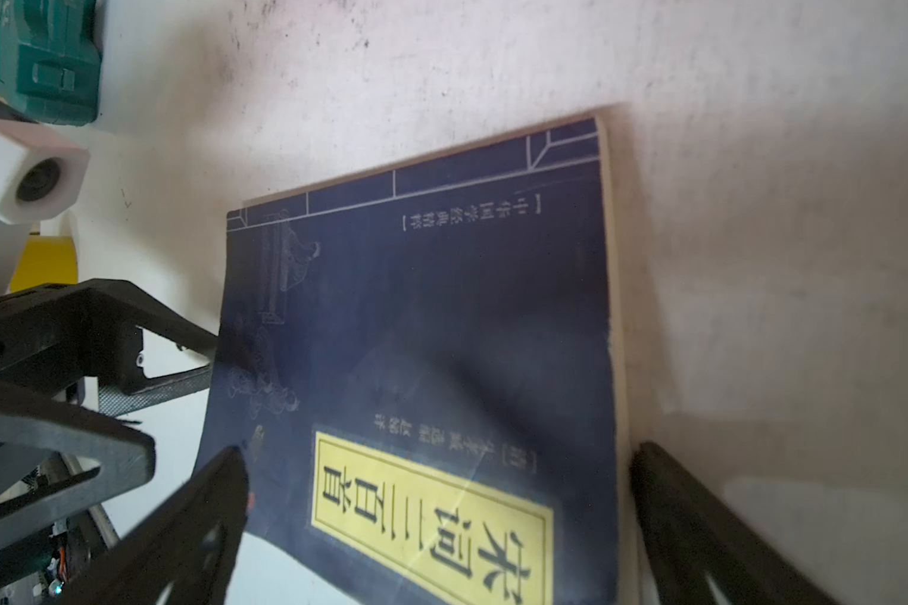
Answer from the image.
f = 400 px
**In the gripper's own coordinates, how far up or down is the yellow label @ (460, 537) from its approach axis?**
It's 3.9 cm down in the gripper's frame.

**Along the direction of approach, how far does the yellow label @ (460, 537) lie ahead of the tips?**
0.8 cm or so.

